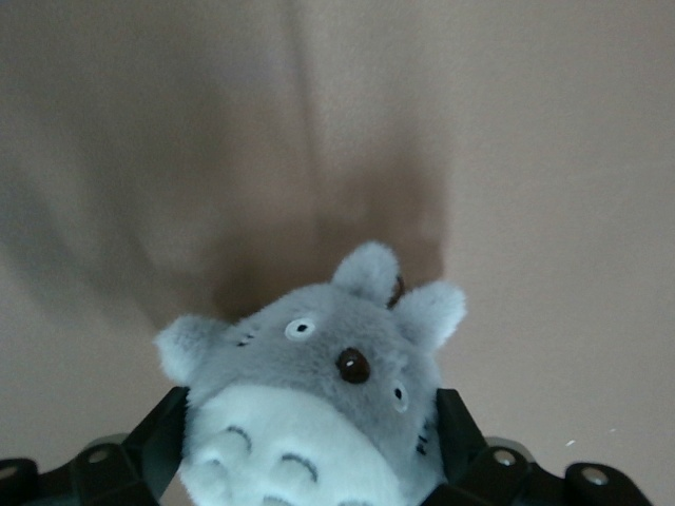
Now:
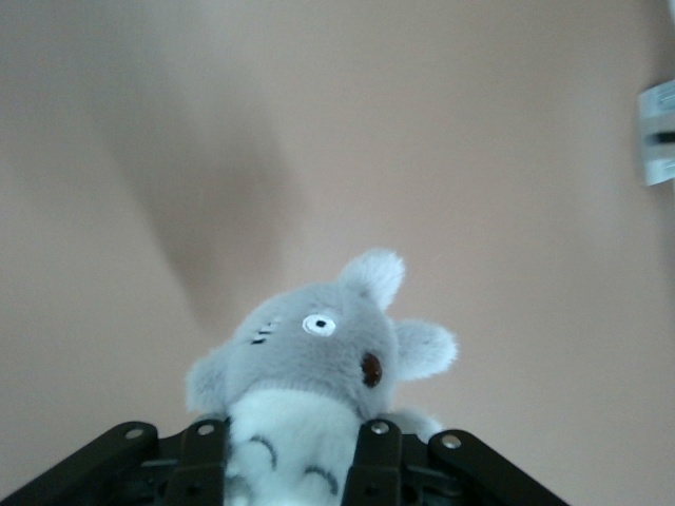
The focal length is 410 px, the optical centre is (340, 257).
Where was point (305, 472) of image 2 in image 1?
moved
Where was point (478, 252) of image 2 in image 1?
out of view
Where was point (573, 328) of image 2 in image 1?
out of view
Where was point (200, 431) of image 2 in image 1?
on the gripper
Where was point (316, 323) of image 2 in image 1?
moved
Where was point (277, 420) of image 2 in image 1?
moved
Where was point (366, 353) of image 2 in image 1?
moved
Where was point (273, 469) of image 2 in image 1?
moved
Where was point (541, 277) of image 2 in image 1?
out of view
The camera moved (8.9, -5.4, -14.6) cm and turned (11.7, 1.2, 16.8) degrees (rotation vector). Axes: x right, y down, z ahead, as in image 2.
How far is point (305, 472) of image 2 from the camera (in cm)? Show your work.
Same point in image 1: it moved, so can't triangulate
Estimated depth ≈ 10.4 cm
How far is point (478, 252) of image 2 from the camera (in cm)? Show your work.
Same point in image 1: out of view, so can't triangulate
Estimated depth ≈ 32.6 cm
